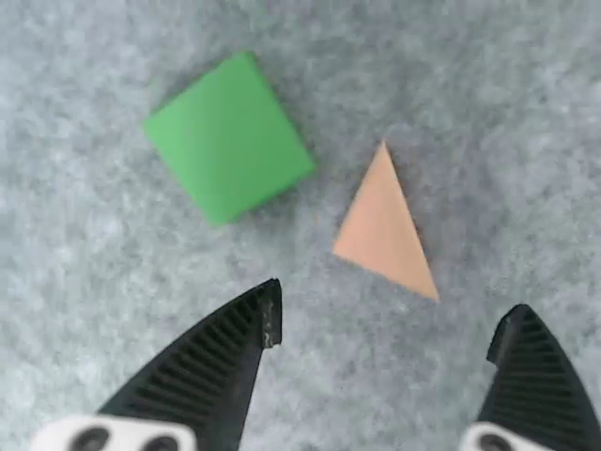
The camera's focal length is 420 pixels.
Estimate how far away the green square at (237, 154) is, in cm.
11.4
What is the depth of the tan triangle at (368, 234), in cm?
12.7
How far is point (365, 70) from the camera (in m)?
0.12
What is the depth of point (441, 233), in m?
0.13
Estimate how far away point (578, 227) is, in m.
0.13
